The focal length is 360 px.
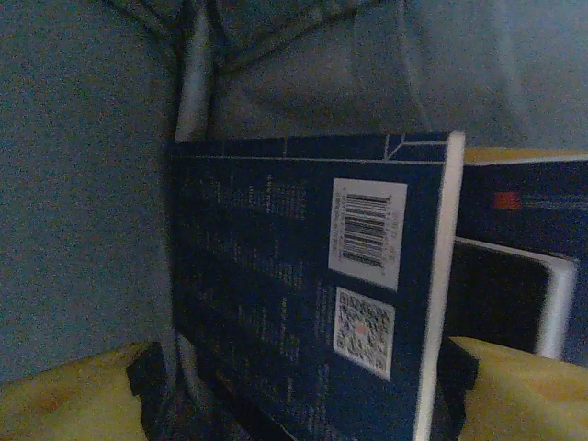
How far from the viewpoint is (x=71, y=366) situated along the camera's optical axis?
3.00 inches

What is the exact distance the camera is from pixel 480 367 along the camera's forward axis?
7.4 cm

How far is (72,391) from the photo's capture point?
2.70 inches

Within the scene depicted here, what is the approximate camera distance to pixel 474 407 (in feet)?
0.251

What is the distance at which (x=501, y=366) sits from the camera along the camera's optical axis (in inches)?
2.83

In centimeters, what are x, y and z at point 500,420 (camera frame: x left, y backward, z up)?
(-3.8, -6.7, -3.8)

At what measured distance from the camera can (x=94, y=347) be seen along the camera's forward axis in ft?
0.729

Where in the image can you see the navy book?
(276, 294)

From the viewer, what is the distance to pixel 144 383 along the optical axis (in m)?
0.083

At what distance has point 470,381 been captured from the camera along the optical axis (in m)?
0.077

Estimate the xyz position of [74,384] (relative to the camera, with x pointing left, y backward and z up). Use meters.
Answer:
(0.044, -0.070, -0.032)

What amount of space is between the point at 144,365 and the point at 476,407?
0.074m
